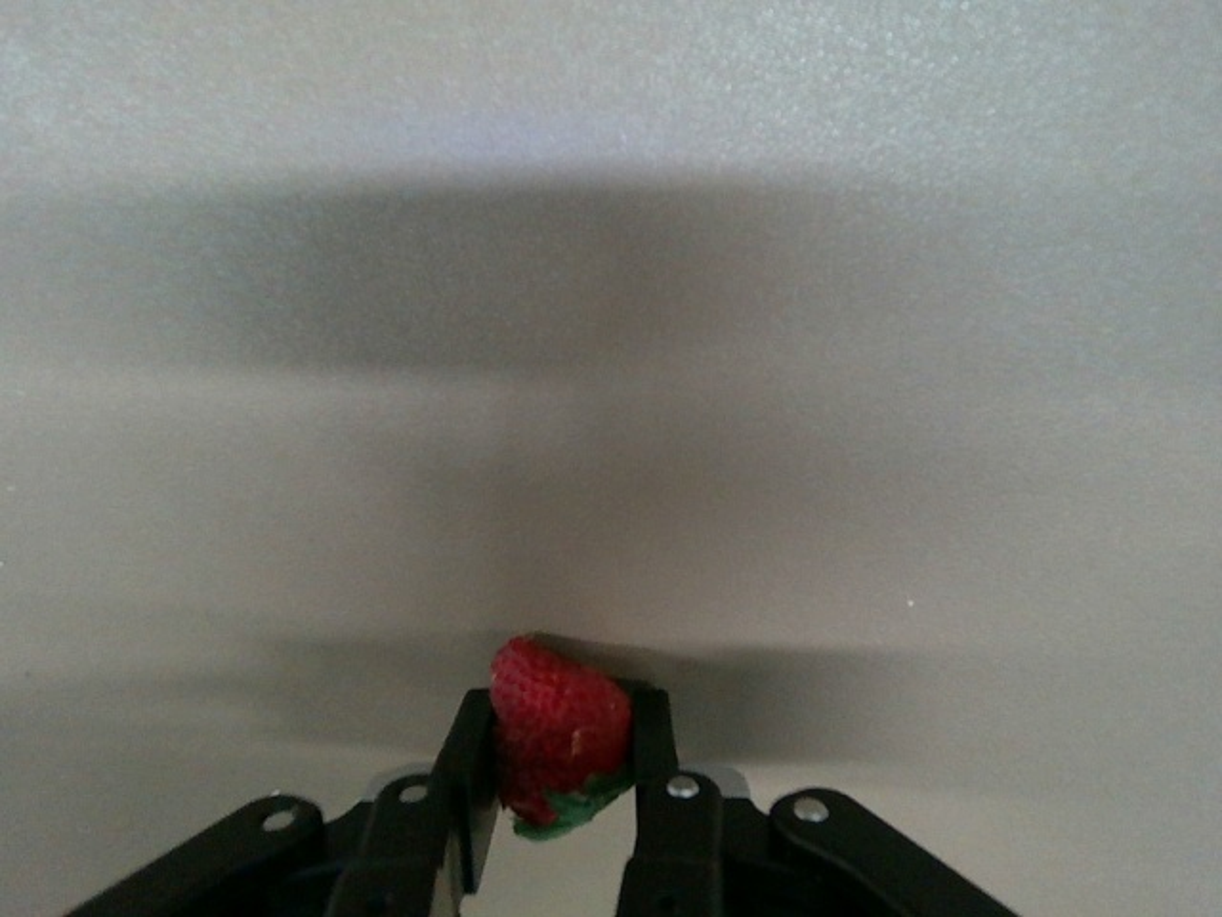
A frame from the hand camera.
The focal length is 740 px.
Query: If I'm looking through this camera, how far away is the strawberry? No need to be exact. Tell me briefly.
Result: It's roughly 139 millimeters from the lens.
Query: Width of the strawberry please. No need to be exact. Tell me briefly.
Result: I'd put it at 26 millimeters.
